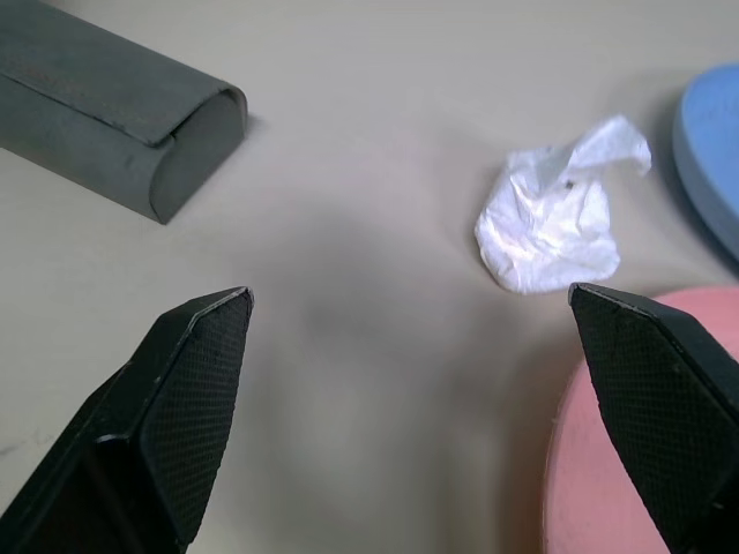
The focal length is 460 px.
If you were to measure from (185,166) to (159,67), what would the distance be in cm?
4.0

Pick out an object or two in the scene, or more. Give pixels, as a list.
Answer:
- pink plate (589,485)

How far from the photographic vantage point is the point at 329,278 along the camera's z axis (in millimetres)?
166

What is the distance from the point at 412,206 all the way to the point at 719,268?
140mm

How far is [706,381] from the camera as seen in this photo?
0.198 ft

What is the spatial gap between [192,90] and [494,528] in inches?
6.86

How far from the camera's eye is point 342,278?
167 millimetres

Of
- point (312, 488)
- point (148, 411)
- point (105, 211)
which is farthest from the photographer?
point (105, 211)

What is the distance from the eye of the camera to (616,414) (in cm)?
8.1

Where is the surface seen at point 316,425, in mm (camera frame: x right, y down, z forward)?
(-14, 45, 135)

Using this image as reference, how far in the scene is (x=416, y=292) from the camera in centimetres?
17.0

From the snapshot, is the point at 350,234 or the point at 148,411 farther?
the point at 350,234

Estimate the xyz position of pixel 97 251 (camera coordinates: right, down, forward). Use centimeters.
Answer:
(-9.3, -0.8, 15.7)

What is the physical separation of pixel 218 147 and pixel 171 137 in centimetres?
2.9

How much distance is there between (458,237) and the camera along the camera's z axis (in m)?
0.19

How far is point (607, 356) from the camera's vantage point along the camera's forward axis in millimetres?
85

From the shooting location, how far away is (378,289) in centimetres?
16.8

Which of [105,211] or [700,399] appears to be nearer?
[700,399]
